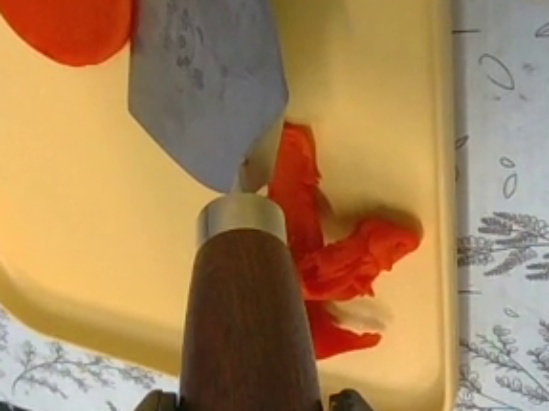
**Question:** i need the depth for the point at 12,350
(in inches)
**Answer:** 16.6 inches

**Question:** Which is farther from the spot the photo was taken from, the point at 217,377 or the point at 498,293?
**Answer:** The point at 498,293

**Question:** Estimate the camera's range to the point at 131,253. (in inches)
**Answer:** 12.5 inches

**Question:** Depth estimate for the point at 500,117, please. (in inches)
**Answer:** 8.3 inches

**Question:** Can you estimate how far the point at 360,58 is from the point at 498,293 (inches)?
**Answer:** 3.1 inches

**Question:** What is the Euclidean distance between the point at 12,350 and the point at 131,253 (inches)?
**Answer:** 5.6 inches

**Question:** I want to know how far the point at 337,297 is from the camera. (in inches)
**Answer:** 9.6 inches

